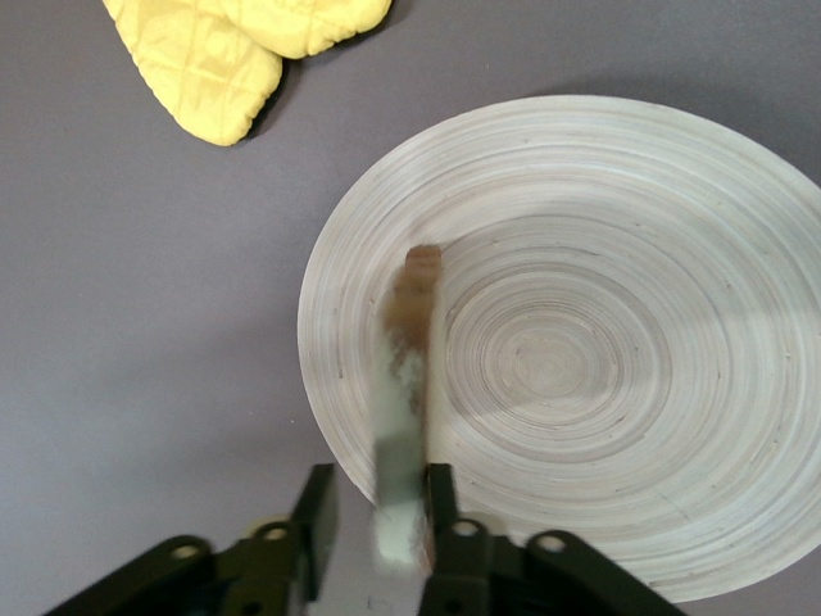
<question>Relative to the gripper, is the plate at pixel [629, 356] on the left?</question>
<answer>Nope</answer>
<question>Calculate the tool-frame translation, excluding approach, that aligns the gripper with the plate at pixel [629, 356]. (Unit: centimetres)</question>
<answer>12.8 cm right, 2.3 cm up.</answer>
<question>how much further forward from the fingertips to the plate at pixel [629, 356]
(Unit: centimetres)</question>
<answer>Approx. 10.4 cm.</answer>
